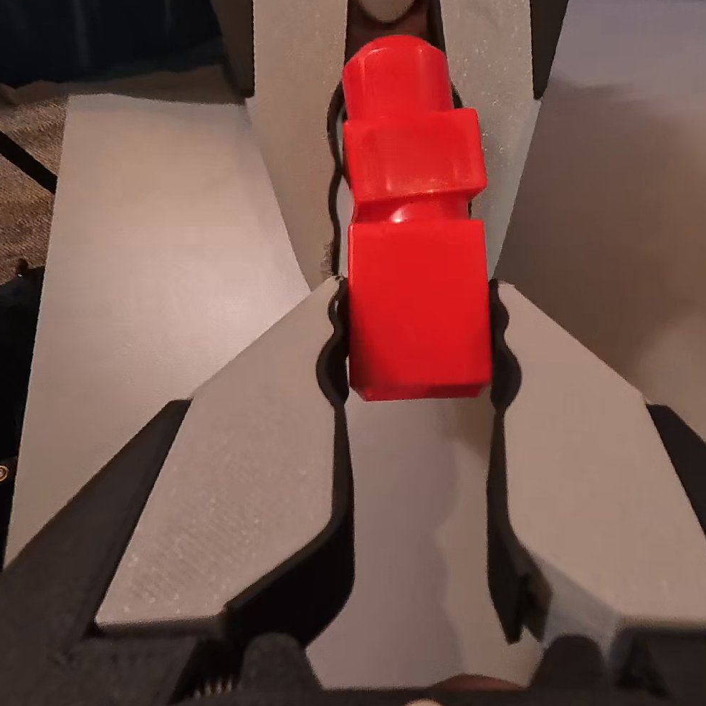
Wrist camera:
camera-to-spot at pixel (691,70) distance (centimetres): 24.7
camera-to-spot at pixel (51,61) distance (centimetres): 31.9
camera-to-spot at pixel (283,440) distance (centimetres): 8.8
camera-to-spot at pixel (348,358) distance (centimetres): 12.7
